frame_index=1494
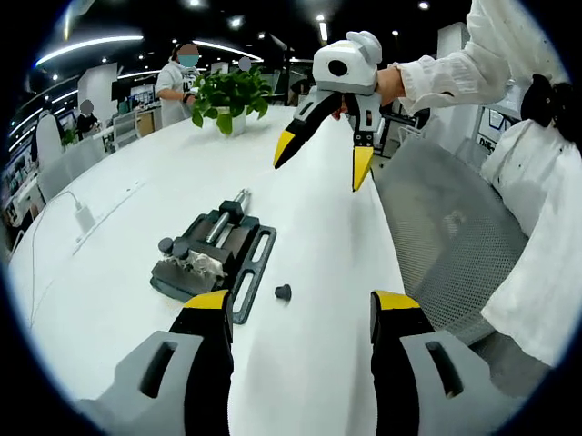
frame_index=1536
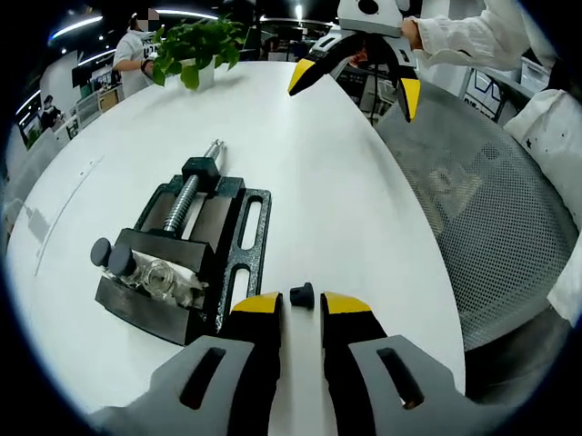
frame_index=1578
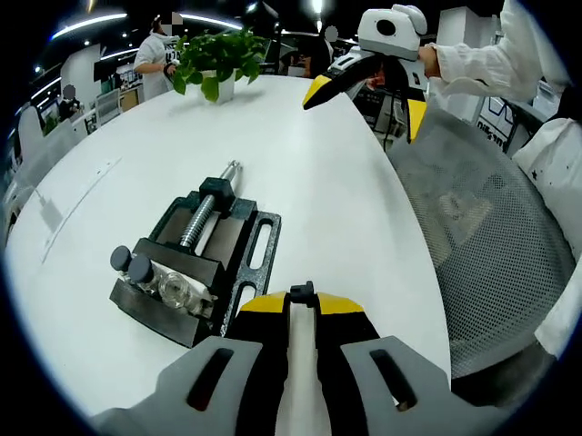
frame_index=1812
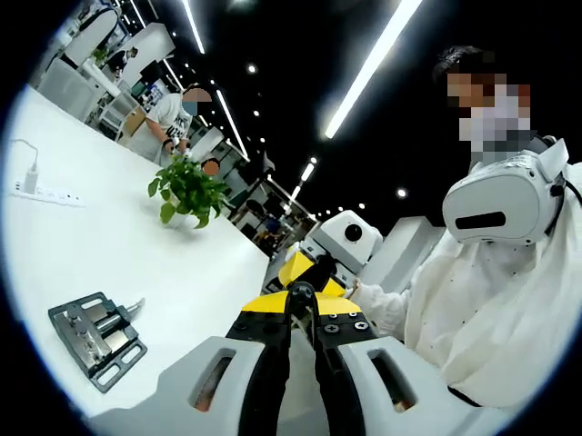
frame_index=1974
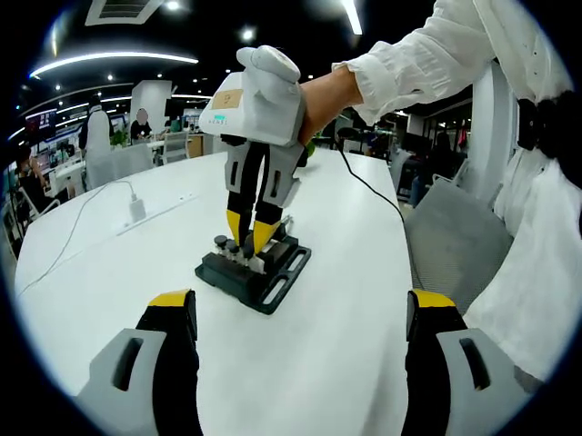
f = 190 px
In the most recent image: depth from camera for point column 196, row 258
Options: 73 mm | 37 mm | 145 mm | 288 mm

288 mm

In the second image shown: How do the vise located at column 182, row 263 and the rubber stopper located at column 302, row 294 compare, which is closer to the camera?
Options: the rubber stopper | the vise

the vise

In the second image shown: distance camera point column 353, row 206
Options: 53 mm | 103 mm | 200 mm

200 mm

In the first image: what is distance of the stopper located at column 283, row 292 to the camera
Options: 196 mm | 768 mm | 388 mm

196 mm

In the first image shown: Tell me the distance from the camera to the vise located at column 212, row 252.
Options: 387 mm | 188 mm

188 mm

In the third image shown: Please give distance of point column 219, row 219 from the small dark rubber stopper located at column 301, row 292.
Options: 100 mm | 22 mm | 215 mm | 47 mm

100 mm

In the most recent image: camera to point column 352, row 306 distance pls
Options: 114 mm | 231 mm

231 mm

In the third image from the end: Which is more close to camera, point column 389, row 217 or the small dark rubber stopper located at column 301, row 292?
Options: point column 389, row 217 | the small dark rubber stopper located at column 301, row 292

the small dark rubber stopper located at column 301, row 292

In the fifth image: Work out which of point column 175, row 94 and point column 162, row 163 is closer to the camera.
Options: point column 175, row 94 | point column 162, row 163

point column 162, row 163

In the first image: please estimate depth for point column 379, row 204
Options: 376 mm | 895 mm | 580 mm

376 mm

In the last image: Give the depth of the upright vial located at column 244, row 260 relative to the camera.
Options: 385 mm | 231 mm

231 mm

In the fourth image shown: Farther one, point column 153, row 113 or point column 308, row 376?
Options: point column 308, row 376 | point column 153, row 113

point column 153, row 113

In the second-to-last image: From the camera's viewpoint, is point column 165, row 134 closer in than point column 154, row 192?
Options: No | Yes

No

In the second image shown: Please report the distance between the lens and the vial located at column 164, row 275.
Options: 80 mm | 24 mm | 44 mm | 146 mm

80 mm

